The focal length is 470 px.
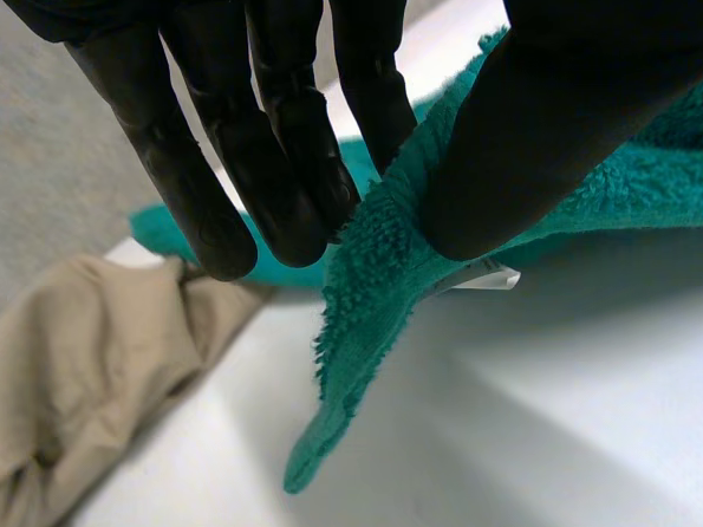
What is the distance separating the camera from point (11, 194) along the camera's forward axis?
1.762 ft

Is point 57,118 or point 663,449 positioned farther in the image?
point 57,118

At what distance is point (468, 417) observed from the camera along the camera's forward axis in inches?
6.39

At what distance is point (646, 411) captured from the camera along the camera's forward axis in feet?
0.444

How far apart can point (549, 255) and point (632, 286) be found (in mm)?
38

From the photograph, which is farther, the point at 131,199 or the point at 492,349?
the point at 131,199

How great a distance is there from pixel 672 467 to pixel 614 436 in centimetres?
1.5

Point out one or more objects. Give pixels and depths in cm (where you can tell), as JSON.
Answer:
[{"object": "towel", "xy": [372, 278]}, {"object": "crumpled beige garment", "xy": [76, 385], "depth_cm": 23.9}]

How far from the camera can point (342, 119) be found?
52.0 centimetres

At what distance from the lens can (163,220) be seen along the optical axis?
308 mm

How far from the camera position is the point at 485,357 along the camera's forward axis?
0.178 m

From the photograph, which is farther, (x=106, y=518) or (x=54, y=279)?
(x=54, y=279)

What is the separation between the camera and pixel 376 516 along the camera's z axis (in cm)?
15.0

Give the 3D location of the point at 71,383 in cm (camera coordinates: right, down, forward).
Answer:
(-14.6, 6.3, 23.9)

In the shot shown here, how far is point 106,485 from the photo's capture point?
229mm

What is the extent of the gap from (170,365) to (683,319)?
0.730 ft

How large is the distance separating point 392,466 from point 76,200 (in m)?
0.564

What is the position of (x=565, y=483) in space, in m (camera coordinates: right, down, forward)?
(0.062, 0.063, 0.132)
